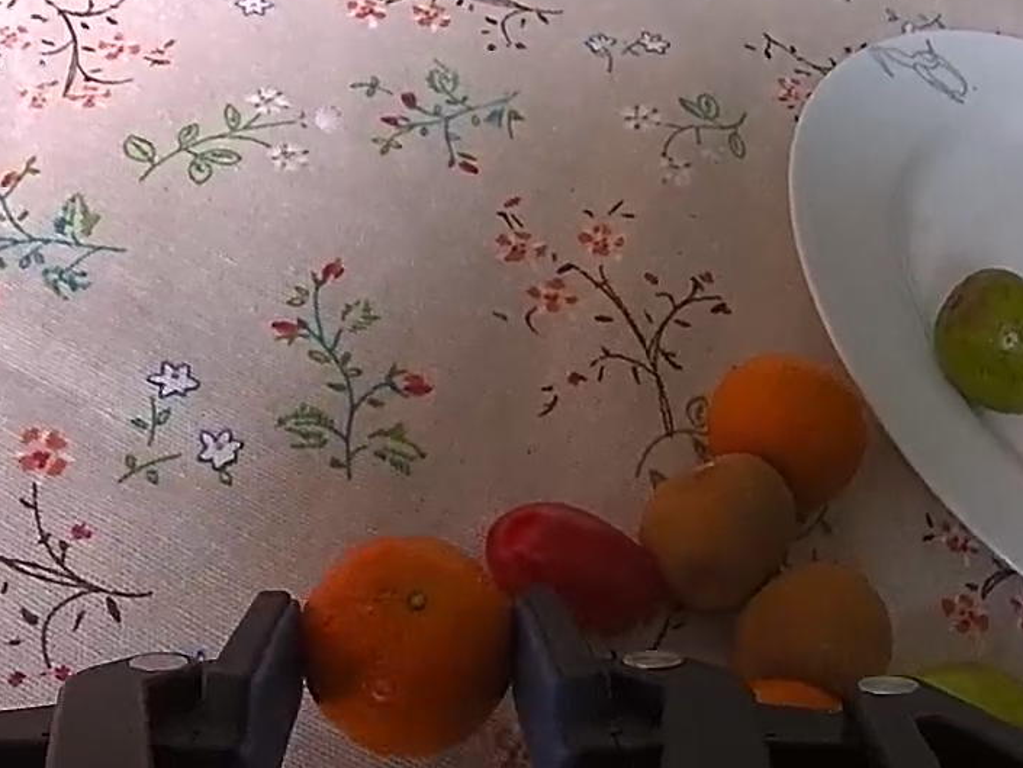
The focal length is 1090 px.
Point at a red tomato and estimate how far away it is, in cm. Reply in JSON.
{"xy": [602, 572], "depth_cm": 17.8}
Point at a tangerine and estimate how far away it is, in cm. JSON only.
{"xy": [401, 632], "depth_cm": 14.3}
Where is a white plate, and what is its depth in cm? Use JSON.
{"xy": [941, 153], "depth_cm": 26.7}
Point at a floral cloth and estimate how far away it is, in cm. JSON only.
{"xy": [344, 186], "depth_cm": 24.8}
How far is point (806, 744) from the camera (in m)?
0.093
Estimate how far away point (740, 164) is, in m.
0.266
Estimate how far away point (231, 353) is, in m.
0.216
